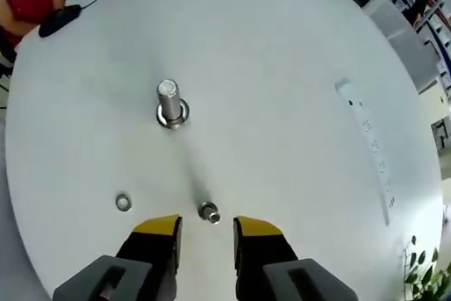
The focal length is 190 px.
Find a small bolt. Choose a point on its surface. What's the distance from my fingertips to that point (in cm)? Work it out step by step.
Where the fingertips would meet: at (204, 222), depth ≈ 12.5 cm
Small bolt: at (210, 212), depth ≈ 18.2 cm
Forward = object depth − fingertip depth = 18.2 − 12.5 = 5.7 cm
Right of the fingertips ≈ 0.8 cm
Down from the fingertips ≈ 1.6 cm
Total distance = √(forward² + right² + down²) = √(5.7² + 0.8² + 1.6²) = 6.0 cm
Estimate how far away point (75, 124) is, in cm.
20.9
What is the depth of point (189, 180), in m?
0.199
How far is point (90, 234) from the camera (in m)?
0.173
